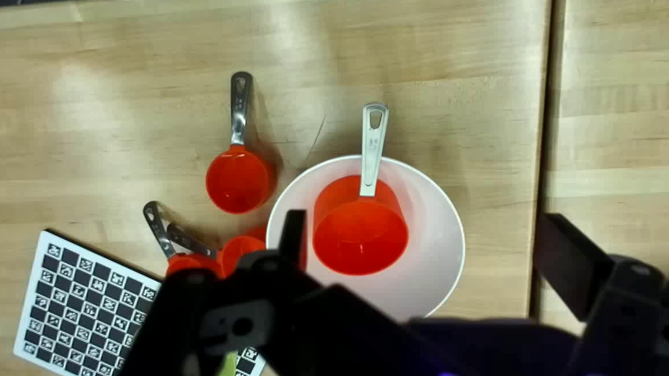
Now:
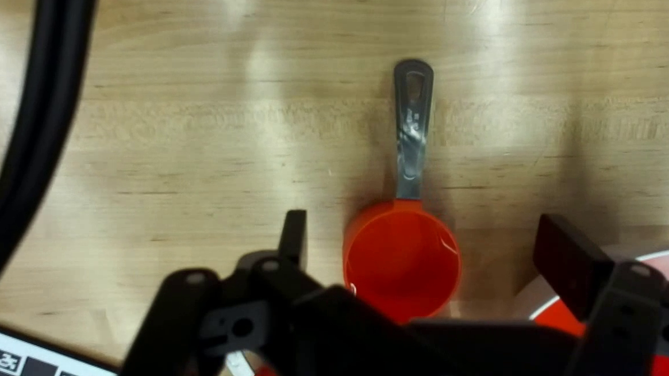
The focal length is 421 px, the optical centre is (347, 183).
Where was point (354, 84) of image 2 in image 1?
[214, 86]
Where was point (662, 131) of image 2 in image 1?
[393, 104]
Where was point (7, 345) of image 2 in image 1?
[54, 240]
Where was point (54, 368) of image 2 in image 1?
[77, 255]
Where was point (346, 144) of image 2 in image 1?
[215, 119]
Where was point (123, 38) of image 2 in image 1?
[100, 70]
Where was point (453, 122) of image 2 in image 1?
[270, 104]
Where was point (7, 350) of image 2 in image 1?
[53, 243]
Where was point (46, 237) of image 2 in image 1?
[70, 177]
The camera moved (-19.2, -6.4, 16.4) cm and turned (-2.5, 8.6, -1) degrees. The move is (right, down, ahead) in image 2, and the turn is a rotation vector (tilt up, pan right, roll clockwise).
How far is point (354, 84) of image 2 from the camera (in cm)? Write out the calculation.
Same point in image 1: (214, 86)
Lens distortion: small
With the camera's turn undone = (214, 86) rotated by (2.5, -8.6, 1) degrees = (140, 57)
Disparity in x = 140 − 354 = -214 px
Pixels from centre = 140 − 347 = -207 px
Depth = (focal length × move right − pixels from centre × move ahead) ÷ disparity = (421 × (-19.2) − (-207) × 16.4) ÷ (-214) = (-8083.2 − (-3394.8)) ÷ (-214) = -4688.4 ÷ (-214) = 21.9 cm
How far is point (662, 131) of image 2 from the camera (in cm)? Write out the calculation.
Same point in image 1: (393, 104)
Lens distortion: small
With the camera's turn undone = (393, 104) rotated by (2.5, -8.6, 1) degrees = (331, 86)
Disparity in x = 331 − 662 = -331 px
Pixels from centre = 331 − 347 = -16 px
Depth = (focal length × move right − pixels from centre × move ahead) ÷ disparity = (421 × (-19.2) − (-16) × 16.4) ÷ (-331) = (-8083.2 − (-262.4)) ÷ (-331) = -7820.8 ÷ (-331) = 23.6 cm
